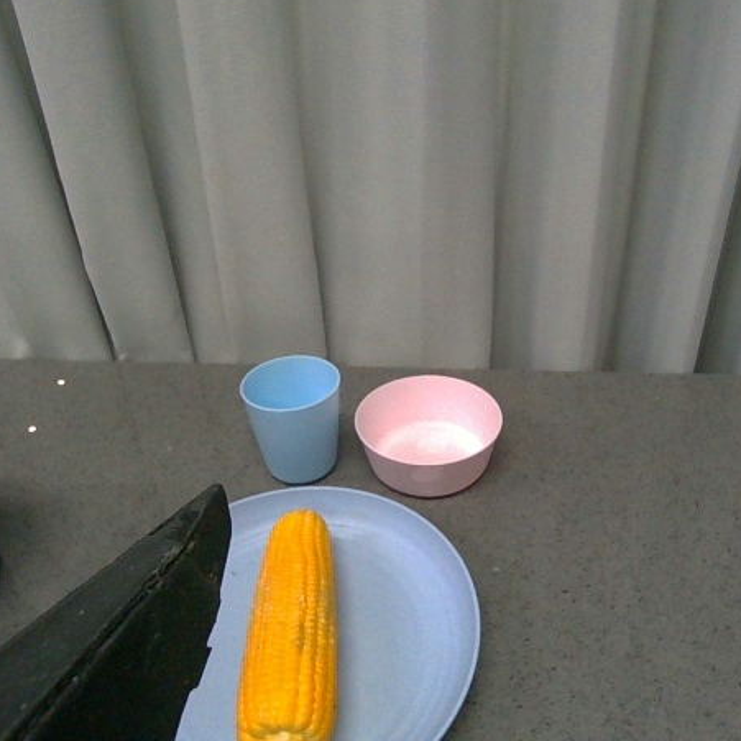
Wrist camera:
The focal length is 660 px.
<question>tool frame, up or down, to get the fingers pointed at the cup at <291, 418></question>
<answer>It's down.</answer>
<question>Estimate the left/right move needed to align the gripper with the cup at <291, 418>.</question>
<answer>Looks like 11.2 centimeters to the left.</answer>
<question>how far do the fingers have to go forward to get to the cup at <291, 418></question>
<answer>Approximately 31.9 centimeters.</answer>
